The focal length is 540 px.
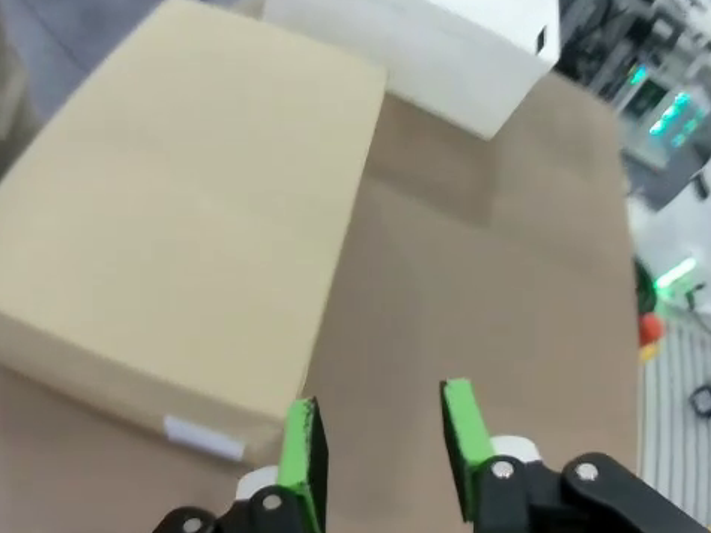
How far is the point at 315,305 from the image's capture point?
0.312 metres

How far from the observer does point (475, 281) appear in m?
0.525

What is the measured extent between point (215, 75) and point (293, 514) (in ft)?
1.210

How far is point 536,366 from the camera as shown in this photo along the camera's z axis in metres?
0.492

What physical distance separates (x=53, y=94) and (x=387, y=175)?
1.492m

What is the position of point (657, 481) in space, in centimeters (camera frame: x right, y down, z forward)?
(41.0, 29.4, 61.9)

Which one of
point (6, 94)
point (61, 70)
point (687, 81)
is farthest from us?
point (687, 81)

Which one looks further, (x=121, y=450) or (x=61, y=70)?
(x=61, y=70)

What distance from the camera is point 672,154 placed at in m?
2.791

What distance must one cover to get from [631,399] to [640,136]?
2.674 metres

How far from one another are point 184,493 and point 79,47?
6.162ft

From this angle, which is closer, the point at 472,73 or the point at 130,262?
the point at 130,262

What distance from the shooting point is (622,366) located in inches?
20.80

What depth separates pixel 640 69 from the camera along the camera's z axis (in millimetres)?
2543

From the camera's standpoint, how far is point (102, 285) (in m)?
0.273

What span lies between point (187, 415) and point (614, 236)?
0.566 m

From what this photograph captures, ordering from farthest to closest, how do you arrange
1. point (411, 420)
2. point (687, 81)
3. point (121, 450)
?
point (687, 81), point (411, 420), point (121, 450)

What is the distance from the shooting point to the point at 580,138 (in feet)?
2.447

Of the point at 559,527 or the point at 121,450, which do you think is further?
the point at 121,450

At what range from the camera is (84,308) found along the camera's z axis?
262 millimetres

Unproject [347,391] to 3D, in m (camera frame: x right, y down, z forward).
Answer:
(-0.006, 0.099, 0.421)

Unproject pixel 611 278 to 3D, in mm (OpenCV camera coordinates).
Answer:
(304, 16, 596)

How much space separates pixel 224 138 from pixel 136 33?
14.1cm
